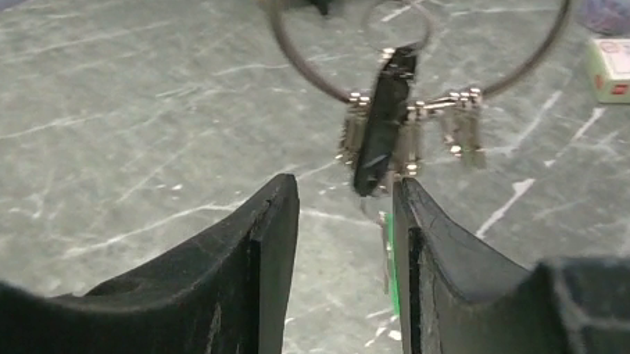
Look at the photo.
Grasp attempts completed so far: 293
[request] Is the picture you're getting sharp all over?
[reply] No, it's somewhat blurry, especially around the metal ring and the parts hanging from it.
[request] How far are the pincers' tips from the spot at <390, 132>, in inches?
[reply] 1 inch
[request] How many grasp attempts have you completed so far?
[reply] I have completed 293 grasp attempts so far.
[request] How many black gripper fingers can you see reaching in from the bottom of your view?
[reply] Two.
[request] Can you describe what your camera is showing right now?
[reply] My two black gripper fingers reach in over a grey surface with pale, marble-like veins. Beyond them is a large metal ring with a dark, elongated piece and several small metal clasps hanging from it, and a thin green strip shows behind one finger. A small box and part of a purplish object are near the top right corner.
